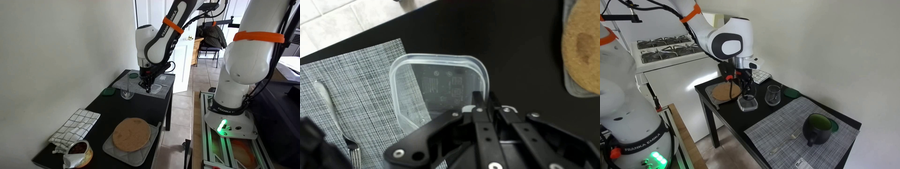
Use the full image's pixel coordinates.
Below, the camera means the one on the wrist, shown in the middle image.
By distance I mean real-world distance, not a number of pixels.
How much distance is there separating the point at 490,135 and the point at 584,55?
229 millimetres

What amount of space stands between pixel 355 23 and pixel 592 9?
106.4 centimetres

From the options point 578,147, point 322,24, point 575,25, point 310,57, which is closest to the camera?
point 578,147

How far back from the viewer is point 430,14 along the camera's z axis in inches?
9.39

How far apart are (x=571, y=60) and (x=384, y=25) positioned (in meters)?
0.268

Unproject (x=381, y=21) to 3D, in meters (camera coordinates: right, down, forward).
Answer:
(-0.383, -0.355, 0.956)

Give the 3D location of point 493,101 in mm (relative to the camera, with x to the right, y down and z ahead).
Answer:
(36, 14, 145)

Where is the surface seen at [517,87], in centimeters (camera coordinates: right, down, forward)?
(10.6, 0.4, 27.4)

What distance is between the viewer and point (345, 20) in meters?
0.961

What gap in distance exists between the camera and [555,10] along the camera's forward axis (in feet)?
0.761

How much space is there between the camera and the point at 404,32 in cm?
24.8

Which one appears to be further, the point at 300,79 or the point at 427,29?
the point at 300,79

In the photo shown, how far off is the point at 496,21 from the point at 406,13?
0.413ft

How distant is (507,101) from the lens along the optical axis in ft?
0.929

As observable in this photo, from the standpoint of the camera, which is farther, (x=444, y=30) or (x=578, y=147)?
(x=444, y=30)

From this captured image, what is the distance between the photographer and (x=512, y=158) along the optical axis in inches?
3.32

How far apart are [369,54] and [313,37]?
1037 mm

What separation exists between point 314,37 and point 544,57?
1.223 metres

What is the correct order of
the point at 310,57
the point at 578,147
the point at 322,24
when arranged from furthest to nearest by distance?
the point at 322,24
the point at 310,57
the point at 578,147

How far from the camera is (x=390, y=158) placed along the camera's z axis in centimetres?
8.0

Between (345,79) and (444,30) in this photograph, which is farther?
(345,79)

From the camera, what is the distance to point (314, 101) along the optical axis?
29.2cm

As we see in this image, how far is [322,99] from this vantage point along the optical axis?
291mm
